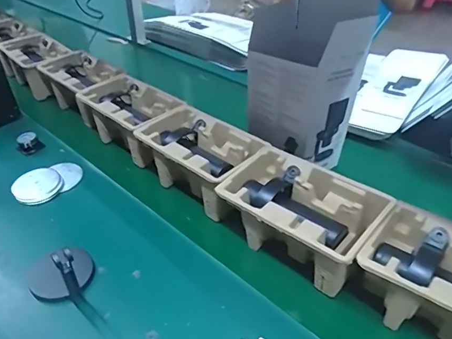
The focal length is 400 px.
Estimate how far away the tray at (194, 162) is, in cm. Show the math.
Edges: (134, 132), (266, 143)
Real size ≈ 25.8 cm
Size in the image = √((266 - 134)² + (143 - 132)²) = 132 px
Depth = focal length · real size / size in the image = 400 · 25.8 / 132 = 78.2 cm
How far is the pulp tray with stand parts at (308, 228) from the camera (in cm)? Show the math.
Edges: (215, 188), (349, 271)
Real size ≈ 25.0 cm
Size in the image = √((349 - 215)² + (271 - 188)²) = 158 px
Depth = focal length · real size / size in the image = 400 · 25.0 / 158 = 63.3 cm
